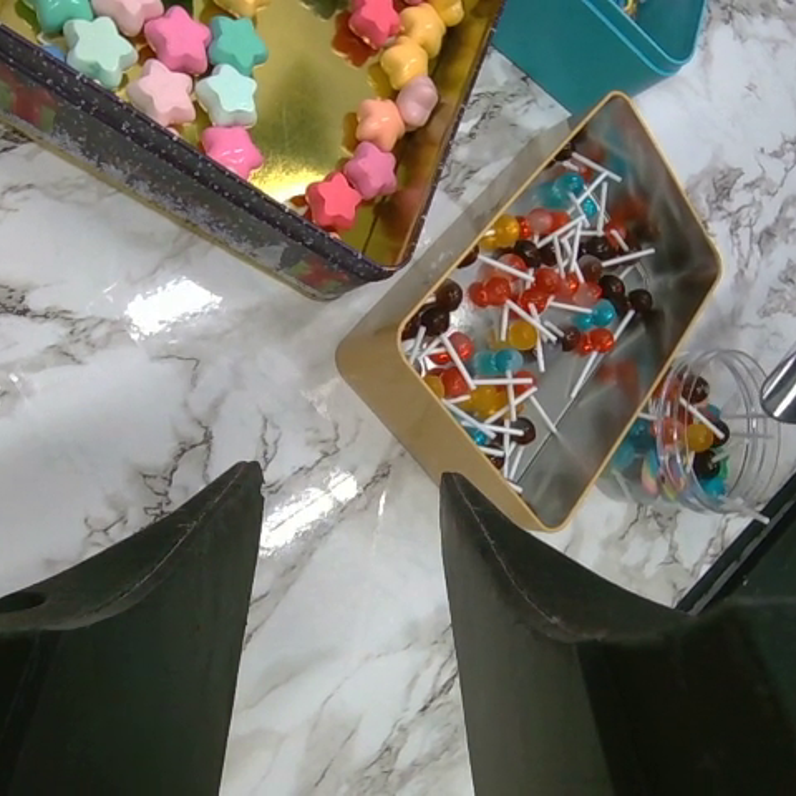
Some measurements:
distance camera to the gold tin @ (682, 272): 14 in
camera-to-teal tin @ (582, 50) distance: 13 in
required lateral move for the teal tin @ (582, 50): Right
